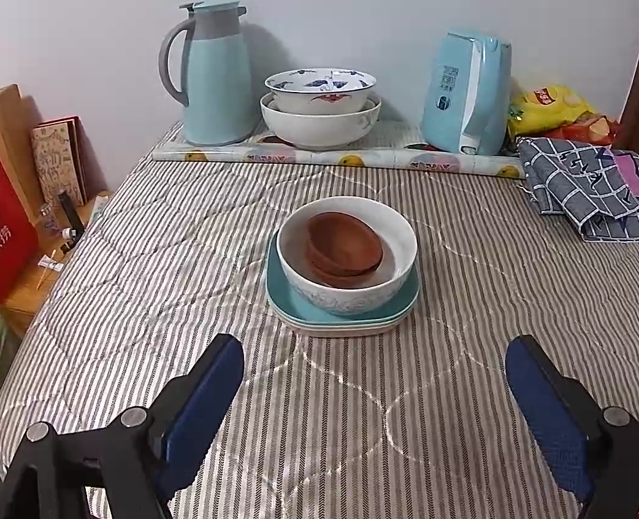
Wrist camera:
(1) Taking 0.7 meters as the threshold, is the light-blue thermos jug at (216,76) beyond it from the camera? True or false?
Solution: false
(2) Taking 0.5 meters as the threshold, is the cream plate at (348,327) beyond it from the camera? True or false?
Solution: false
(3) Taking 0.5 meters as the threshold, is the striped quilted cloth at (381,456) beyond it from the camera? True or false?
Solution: false
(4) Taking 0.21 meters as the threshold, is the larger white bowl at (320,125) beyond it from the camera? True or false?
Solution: true
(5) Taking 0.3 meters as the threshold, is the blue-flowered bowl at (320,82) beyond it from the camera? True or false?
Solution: true
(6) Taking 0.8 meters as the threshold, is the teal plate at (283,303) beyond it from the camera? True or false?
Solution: false
